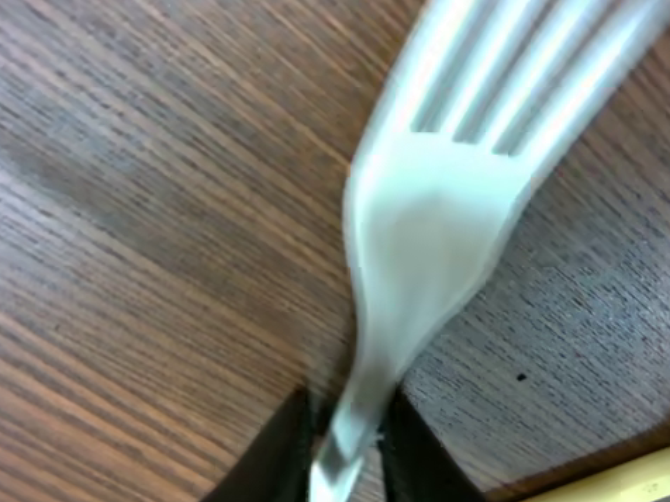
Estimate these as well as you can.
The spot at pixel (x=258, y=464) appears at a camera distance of 64 millimeters.
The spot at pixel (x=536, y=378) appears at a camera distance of 94 millimeters.
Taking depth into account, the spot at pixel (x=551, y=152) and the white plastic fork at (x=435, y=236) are 23 millimeters apart.
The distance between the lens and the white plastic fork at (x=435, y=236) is 78 millimeters.
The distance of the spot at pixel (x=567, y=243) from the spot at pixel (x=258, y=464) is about 62 millimeters.
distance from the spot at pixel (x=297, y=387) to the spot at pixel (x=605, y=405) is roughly 67 millimeters
